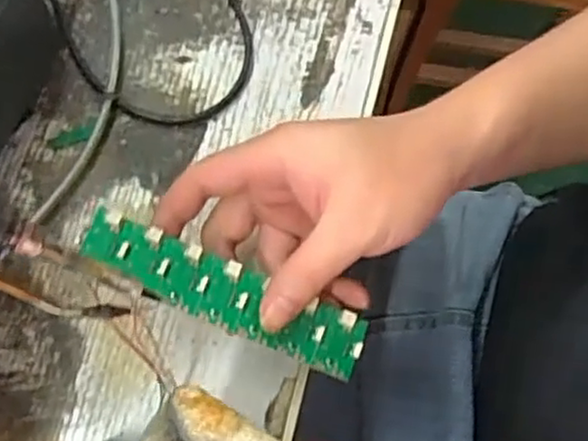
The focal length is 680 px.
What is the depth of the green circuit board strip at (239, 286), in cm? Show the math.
Edge pixels: (83, 231), (361, 353)
True span ≈ 14.1 cm
Apparent span = √((361 - 83)² + (353 - 231)²) = 304 px
Distance = focal length × true span / apparent span = 680 × 14.1 / 304 = 31.5 cm
